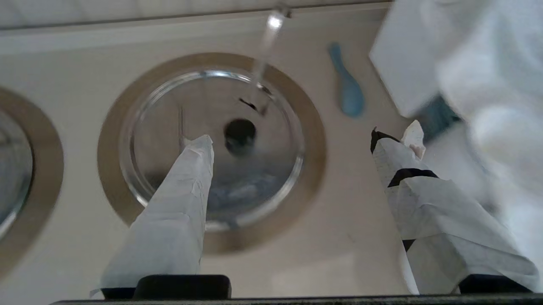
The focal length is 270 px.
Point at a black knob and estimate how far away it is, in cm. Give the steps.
Pixel: (239, 133)
Endpoints: (240, 118), (240, 156)
Span in the image = 156 − 118 = 38 px
Actual span ≈ 5.3 cm
Distance from the camera = focal length × actual span / span in the image = 270 × 5.3 / 38 = 37.7 cm
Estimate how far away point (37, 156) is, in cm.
35.1
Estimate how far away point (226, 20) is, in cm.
43.8
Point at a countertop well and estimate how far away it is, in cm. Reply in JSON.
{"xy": [312, 169], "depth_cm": 38.9}
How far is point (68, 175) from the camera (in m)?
0.347
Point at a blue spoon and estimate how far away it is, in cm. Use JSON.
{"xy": [349, 90], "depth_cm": 43.7}
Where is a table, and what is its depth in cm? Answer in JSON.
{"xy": [348, 254], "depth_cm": 34.8}
